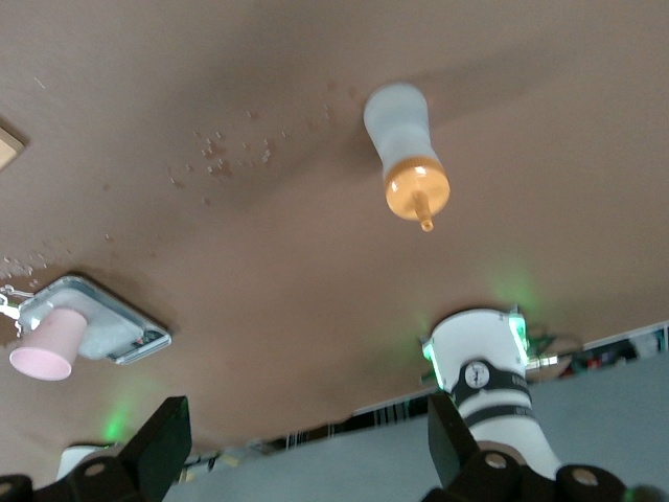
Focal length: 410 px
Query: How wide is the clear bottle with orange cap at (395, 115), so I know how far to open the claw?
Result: 4.6 cm
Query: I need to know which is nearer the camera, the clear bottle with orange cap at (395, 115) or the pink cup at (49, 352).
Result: the clear bottle with orange cap
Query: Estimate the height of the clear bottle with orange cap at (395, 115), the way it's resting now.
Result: 17.1 cm
